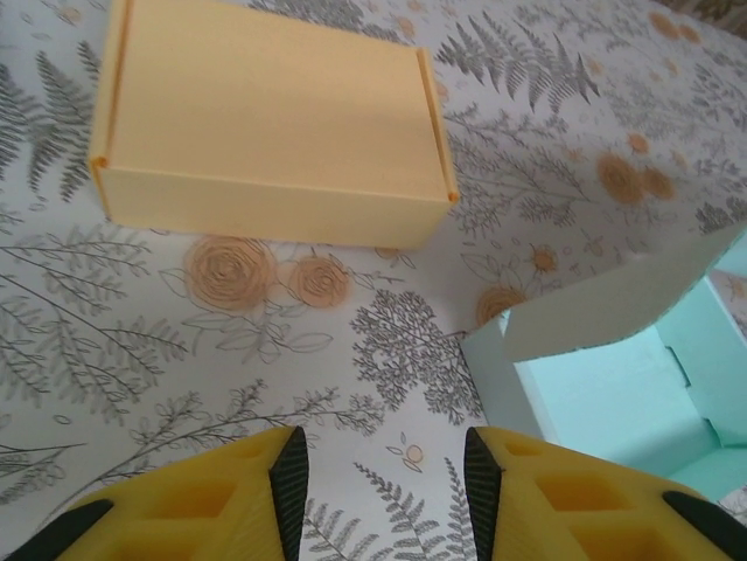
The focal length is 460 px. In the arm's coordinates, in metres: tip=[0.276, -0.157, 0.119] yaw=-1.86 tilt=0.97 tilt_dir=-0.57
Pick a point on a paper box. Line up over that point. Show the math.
Paper box: pixel (621, 367)
Where the gripper would land: (287, 478)
Error right in the picture ≈ 0.191 m
Error up in the picture ≈ 0.061 m
Picture right, in the arm's axes = (cos(yaw), sin(yaw)) = (cos(-1.86), sin(-1.86)) = (-0.285, -0.958)
Picture up, in the arm's axes = (-sin(yaw), cos(yaw)) = (0.958, -0.285)
Move = error right × picture right + error up × picture up = 0.191 × (-0.285, -0.958) + 0.061 × (0.958, -0.285) = (0.004, -0.200) m
New position = tip + move = (0.276, -0.157) + (0.004, -0.200) = (0.280, -0.357) m
Length of the move = √(0.004² + (-0.200)²) = 0.200 m
Lined up before moving (within 0.02 m)? 0.200 ≥ 0.02, so no
